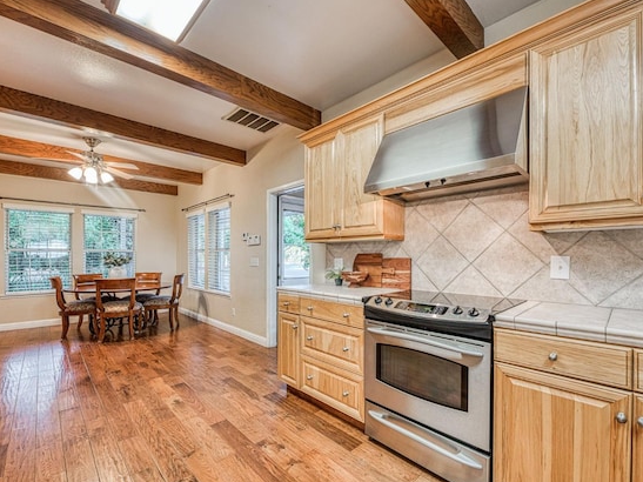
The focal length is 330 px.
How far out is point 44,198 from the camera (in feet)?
18.9

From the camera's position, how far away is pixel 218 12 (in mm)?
2069

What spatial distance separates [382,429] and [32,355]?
4.39m

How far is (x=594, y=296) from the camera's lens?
169cm

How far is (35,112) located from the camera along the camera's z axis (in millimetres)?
3184

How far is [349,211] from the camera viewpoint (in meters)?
2.58

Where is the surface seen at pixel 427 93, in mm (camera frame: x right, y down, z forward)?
(692, -961, 2090)

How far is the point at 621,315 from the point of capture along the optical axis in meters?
1.44

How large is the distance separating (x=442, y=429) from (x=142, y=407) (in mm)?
2282

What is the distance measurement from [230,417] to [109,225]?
5475 millimetres

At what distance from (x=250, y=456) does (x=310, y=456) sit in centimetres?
36

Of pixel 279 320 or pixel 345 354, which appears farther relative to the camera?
pixel 279 320

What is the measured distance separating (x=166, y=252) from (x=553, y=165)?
7034mm

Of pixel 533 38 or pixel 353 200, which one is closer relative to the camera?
pixel 533 38

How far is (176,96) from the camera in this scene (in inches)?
128

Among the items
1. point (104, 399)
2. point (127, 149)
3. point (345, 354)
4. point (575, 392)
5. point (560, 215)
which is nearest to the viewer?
point (575, 392)

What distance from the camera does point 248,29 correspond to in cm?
224

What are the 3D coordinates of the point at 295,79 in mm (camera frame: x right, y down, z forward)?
(-221, -1420, 2862)

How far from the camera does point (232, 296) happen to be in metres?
5.14

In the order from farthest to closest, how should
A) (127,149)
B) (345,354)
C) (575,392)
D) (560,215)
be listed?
(127,149), (345,354), (560,215), (575,392)

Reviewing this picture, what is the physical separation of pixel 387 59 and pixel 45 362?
4.76 meters

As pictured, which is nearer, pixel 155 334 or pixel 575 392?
pixel 575 392

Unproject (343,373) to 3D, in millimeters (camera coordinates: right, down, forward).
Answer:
(162, 929, 2296)
